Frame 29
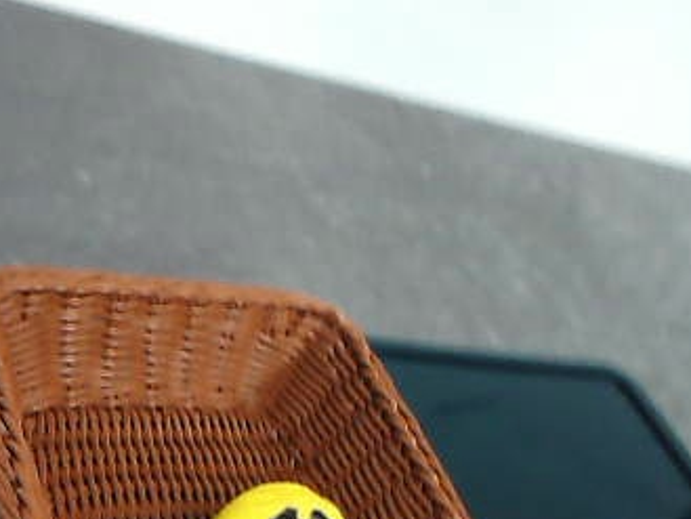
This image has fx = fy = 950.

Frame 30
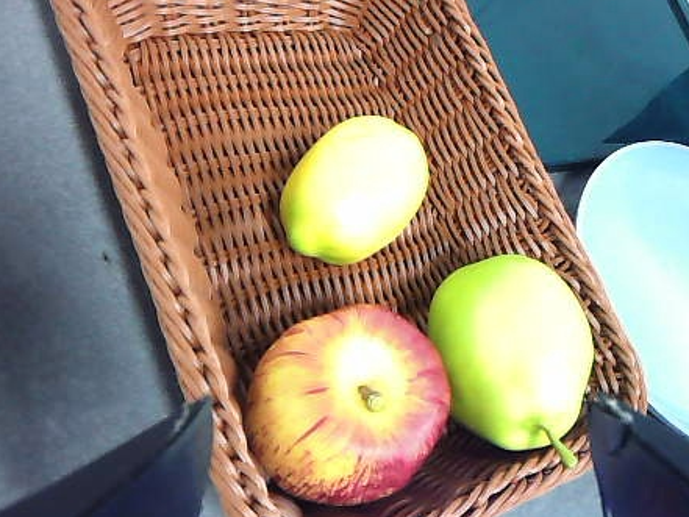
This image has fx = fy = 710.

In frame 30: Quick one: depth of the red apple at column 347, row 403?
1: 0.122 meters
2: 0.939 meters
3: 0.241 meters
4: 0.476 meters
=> 3
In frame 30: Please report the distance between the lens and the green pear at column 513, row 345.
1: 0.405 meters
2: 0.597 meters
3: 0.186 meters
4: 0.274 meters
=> 4
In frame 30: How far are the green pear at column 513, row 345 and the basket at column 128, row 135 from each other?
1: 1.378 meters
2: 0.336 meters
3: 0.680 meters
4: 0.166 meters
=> 4
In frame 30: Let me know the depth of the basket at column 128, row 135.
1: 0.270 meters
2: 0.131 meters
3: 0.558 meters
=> 1
